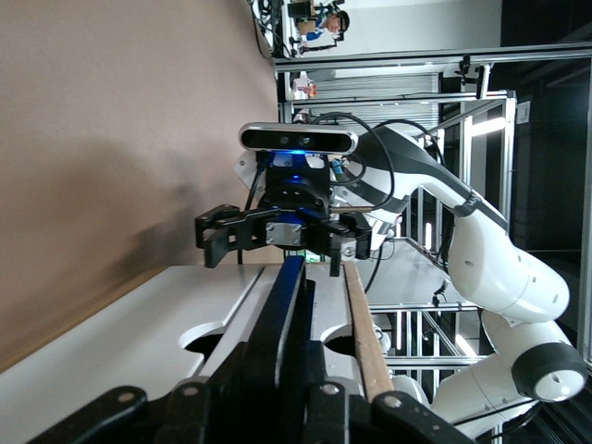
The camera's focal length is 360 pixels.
(1) the depth at the spot at (142,35) in mm?
Solution: Somewhere near 379 mm.
(2) the depth at the spot at (489,410) in mm?
Solution: Somewhere near 614 mm.
(3) the depth at the spot at (219,251) in mm?
Solution: Somewhere near 304 mm.
